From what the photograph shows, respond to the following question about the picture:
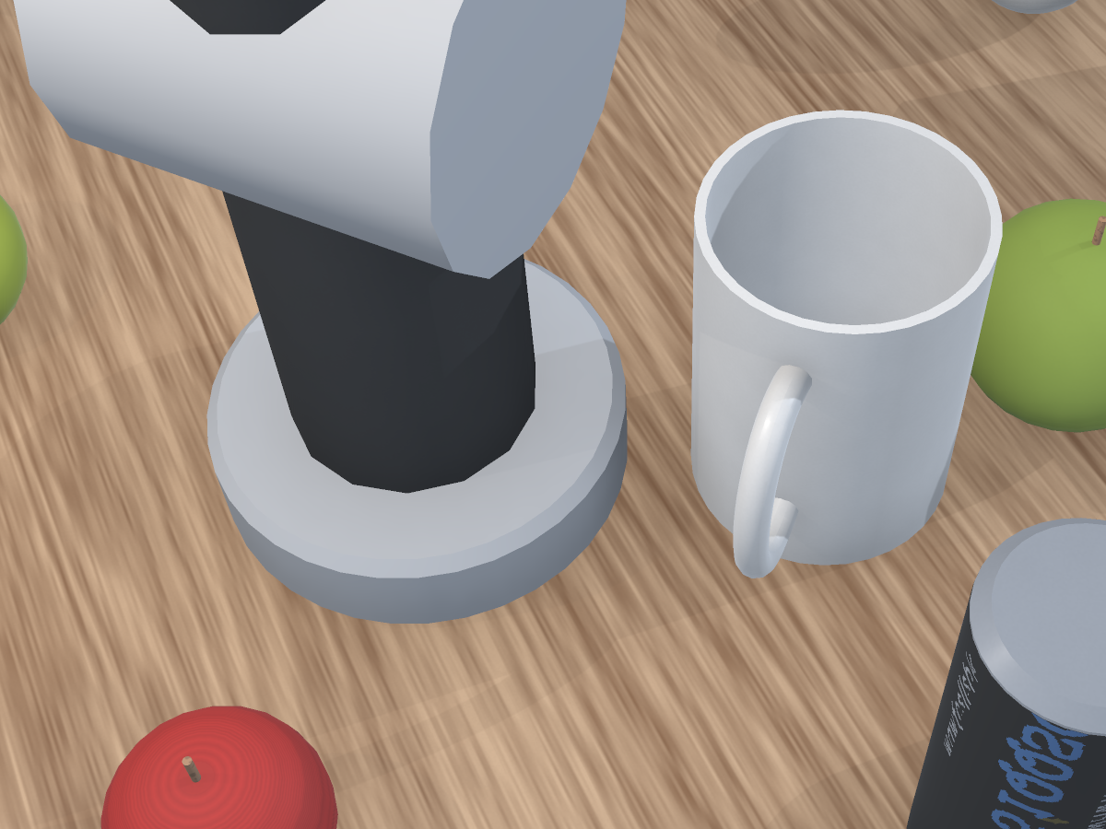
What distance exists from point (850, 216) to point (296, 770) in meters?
0.23

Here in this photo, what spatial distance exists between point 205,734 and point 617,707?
4.91 inches

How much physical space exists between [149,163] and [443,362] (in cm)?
9.7

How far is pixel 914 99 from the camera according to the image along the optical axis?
64.4 cm

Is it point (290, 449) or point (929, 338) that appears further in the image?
point (290, 449)

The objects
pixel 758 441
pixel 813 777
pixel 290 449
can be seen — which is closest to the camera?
pixel 758 441

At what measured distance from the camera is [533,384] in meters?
0.52

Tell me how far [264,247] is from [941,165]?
19.1cm

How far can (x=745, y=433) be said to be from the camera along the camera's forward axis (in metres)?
0.49

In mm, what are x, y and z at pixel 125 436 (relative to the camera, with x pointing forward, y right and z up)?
(570, -145, -7)

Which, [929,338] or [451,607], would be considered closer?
[929,338]

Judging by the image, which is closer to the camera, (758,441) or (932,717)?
(758,441)

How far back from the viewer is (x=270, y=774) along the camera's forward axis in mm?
435

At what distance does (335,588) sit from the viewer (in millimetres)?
506

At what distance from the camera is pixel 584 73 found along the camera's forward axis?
1.374 feet

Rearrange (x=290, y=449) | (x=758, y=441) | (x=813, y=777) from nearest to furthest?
(x=758, y=441), (x=813, y=777), (x=290, y=449)

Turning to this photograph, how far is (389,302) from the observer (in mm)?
438

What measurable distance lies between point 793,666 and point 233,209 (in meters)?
0.21

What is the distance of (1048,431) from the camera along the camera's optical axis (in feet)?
1.80

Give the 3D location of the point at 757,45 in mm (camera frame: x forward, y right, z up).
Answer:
(667, 81, 146)

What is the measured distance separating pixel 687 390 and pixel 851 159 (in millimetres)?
109

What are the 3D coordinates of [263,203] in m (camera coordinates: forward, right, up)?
(0.401, -0.069, 0.050)

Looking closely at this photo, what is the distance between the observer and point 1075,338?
49.9cm
